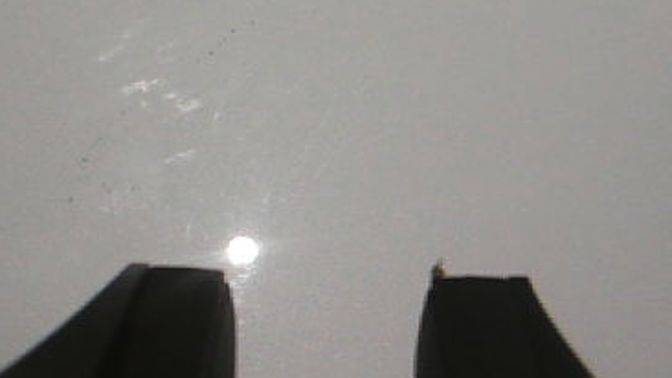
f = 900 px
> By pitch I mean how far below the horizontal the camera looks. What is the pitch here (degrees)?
56
